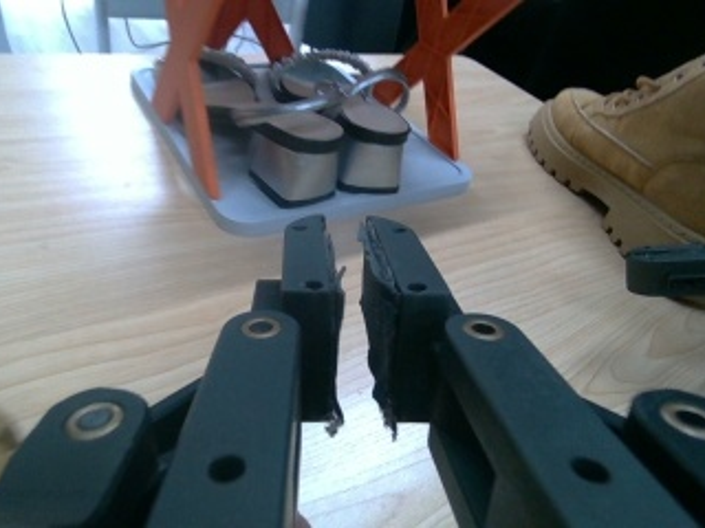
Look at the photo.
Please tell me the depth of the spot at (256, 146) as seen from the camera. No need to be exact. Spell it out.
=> Thirteen inches
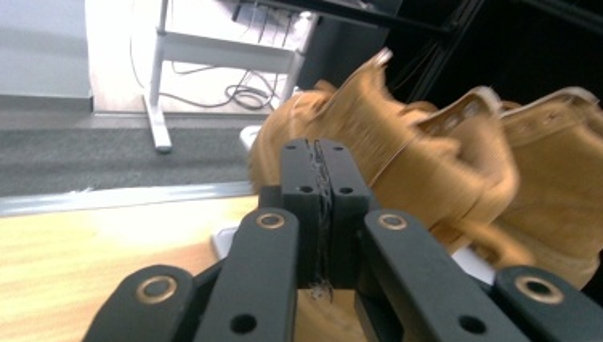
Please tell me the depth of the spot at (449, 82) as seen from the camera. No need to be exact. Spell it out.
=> Sixty inches
